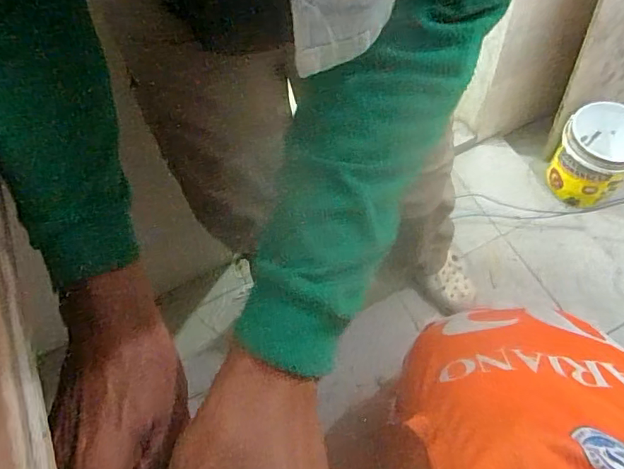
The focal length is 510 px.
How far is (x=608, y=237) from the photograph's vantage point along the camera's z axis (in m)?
1.23

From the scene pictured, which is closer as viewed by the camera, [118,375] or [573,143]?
[118,375]

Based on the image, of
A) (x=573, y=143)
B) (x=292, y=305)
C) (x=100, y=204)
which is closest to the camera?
(x=292, y=305)

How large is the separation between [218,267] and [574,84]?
37.06 inches

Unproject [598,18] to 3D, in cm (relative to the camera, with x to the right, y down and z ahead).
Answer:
(57.1, -43.0, 99.0)

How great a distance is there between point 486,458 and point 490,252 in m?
0.86

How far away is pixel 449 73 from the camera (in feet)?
0.85

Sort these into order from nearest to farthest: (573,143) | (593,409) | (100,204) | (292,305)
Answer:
(292,305)
(100,204)
(593,409)
(573,143)

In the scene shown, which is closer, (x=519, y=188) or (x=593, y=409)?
(x=593, y=409)

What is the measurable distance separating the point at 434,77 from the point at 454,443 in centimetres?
34.1

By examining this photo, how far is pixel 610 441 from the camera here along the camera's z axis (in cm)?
45.0

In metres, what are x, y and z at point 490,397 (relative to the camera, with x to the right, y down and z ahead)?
(0.172, 0.157, 0.494)

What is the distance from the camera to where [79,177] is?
0.35m

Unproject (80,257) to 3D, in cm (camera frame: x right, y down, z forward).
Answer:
(-15.5, 1.5, 34.7)

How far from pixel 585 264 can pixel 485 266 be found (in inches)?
9.16

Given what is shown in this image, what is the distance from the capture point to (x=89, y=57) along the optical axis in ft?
1.19

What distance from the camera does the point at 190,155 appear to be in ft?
2.18

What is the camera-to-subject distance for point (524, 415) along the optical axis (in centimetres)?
46.8

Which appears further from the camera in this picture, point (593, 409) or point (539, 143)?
point (539, 143)

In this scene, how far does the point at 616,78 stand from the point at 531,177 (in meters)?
0.31

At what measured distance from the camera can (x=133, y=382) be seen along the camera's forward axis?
0.31m

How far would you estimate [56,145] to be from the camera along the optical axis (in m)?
0.34

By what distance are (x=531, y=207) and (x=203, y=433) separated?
1236mm
